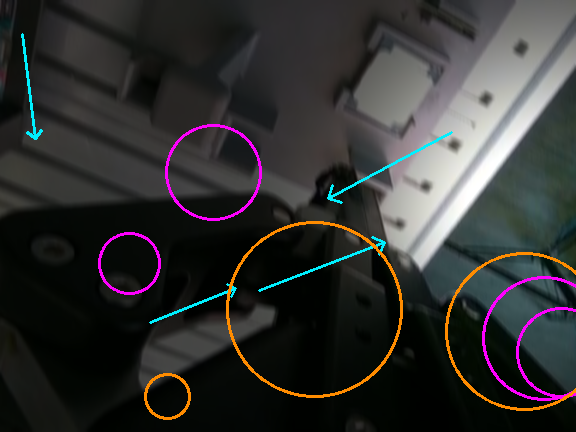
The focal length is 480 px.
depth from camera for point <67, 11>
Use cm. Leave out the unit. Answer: 34.0
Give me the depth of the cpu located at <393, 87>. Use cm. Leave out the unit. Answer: 32.1
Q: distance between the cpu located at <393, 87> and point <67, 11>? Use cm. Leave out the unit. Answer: 23.0
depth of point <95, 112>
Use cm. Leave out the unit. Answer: 37.3
